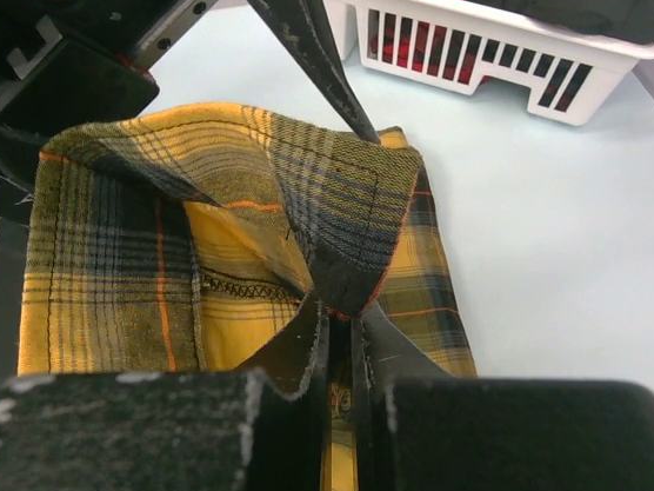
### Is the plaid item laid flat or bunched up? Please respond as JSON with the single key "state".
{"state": "bunched up"}

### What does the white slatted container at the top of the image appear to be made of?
It appears to be made of plastic.

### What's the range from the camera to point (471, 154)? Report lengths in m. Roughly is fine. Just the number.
0.55

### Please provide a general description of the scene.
A dark gripper in the foreground is holding a piece of yellow and dark plaid fabric above a pale, smooth surface. Another dark robotic tool reaches in from the upper left. A white slatted basket with red and dark contents stands in the background.

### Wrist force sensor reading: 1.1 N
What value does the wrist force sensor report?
1.1 N

